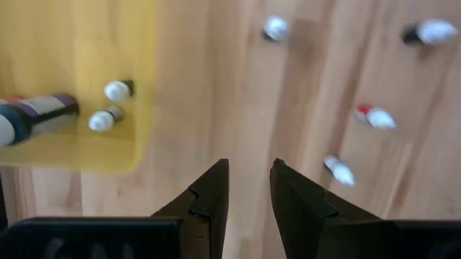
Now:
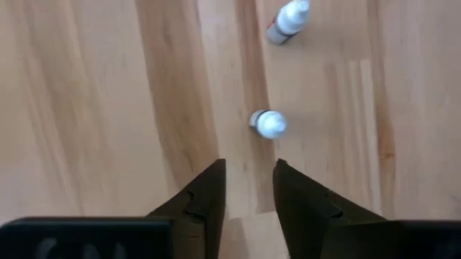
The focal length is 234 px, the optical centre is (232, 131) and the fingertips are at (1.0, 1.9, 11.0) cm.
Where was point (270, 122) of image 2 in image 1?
[339, 171]
